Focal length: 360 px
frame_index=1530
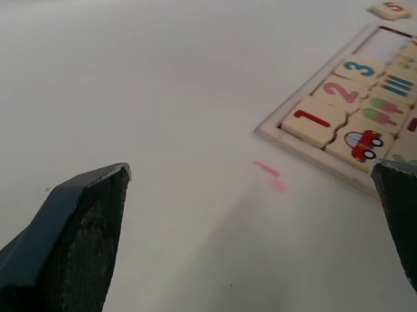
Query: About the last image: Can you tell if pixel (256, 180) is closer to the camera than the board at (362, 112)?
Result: Yes
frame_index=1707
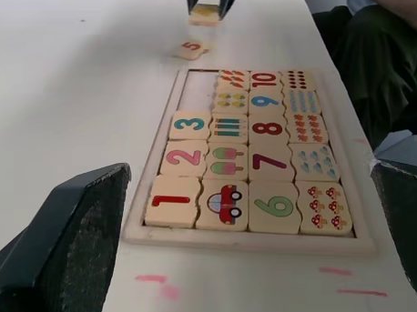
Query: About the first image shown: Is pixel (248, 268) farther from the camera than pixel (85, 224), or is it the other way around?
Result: pixel (248, 268)
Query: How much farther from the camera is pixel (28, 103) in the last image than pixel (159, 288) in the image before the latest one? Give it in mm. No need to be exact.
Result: 162
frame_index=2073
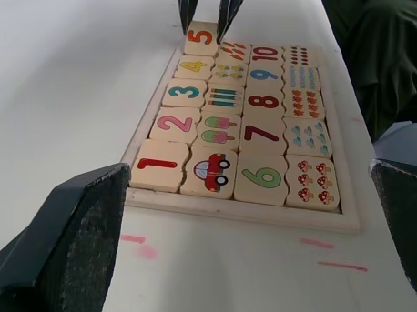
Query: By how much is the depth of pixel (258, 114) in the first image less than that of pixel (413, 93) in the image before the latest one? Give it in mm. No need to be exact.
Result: 612
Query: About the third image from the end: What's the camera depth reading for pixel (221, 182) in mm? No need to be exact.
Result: 172
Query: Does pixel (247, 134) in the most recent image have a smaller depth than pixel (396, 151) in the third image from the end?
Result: No
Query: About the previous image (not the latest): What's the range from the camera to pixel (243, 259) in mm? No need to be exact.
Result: 180
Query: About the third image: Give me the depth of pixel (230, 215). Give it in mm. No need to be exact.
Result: 181
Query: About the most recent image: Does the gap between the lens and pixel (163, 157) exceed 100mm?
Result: Yes
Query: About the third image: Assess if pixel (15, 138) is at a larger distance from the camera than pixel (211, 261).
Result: Yes
